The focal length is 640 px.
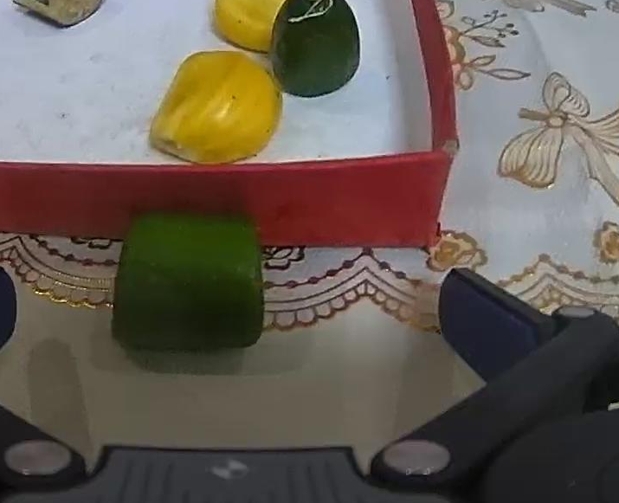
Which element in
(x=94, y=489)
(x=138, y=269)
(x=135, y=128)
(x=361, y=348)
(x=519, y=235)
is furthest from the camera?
(x=135, y=128)

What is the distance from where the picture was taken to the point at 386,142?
8.35 inches

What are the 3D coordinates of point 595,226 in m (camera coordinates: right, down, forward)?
(0.089, -0.004, 0.188)

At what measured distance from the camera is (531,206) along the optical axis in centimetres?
19.5

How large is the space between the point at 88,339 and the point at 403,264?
0.289 feet

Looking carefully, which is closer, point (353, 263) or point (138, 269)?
point (138, 269)

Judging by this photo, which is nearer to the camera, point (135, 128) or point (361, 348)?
point (361, 348)

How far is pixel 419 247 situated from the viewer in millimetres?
185

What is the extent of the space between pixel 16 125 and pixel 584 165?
20.5cm

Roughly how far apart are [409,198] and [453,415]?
0.101m

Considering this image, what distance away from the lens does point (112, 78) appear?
239 mm

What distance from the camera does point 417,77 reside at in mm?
217

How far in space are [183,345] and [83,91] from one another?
0.130m

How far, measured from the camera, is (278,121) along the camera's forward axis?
20.4cm

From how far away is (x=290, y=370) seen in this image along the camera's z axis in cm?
16.0

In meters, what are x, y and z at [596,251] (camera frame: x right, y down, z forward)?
(0.086, 0.003, 0.181)

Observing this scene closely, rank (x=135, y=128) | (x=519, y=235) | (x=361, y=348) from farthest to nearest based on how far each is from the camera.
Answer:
1. (x=135, y=128)
2. (x=519, y=235)
3. (x=361, y=348)

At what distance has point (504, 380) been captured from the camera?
7.8cm

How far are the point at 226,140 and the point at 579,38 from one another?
17.5 centimetres

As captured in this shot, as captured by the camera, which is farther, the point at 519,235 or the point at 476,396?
the point at 519,235

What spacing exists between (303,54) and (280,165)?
0.069 m

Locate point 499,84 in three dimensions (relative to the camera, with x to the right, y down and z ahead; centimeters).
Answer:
(7.5, -6.2, 23.7)

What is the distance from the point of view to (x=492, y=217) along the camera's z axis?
19.2cm
